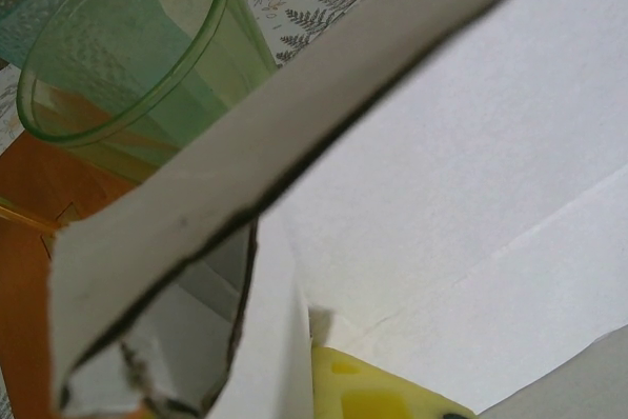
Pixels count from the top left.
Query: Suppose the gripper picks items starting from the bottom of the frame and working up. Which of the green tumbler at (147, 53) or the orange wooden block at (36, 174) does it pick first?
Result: The orange wooden block.
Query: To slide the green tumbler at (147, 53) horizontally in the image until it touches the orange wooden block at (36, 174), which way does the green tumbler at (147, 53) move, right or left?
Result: Left.
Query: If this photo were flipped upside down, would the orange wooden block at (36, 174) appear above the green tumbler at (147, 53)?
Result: Yes.
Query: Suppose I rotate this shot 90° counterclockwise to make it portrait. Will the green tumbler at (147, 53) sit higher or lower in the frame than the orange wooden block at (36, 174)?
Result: Higher.
